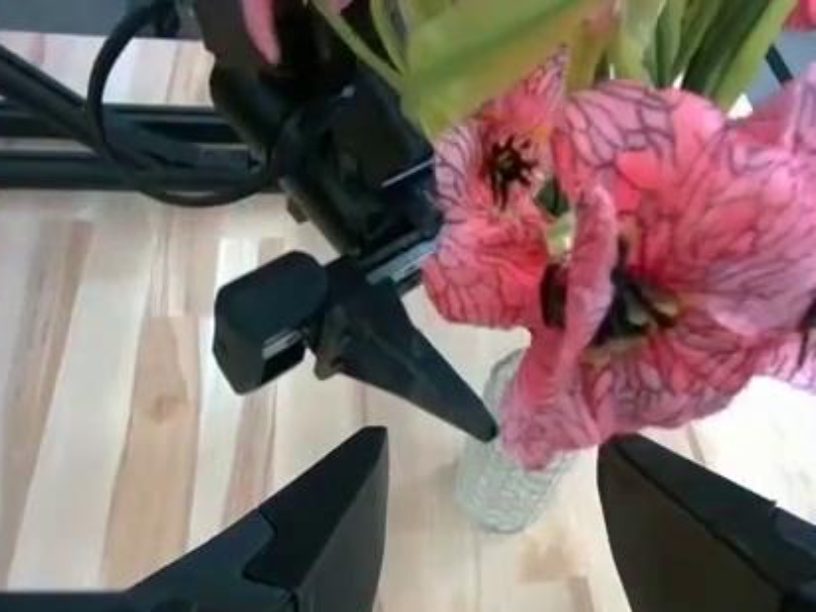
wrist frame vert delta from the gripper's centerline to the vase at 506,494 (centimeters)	13.2 down
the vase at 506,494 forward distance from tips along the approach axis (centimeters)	19.2
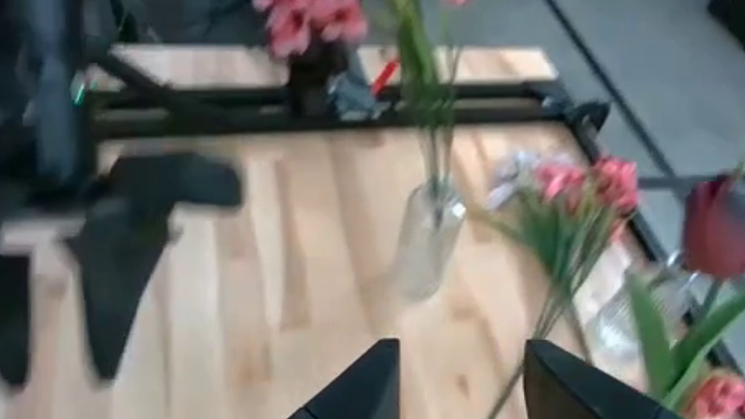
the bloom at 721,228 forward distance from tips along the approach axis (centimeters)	13.2
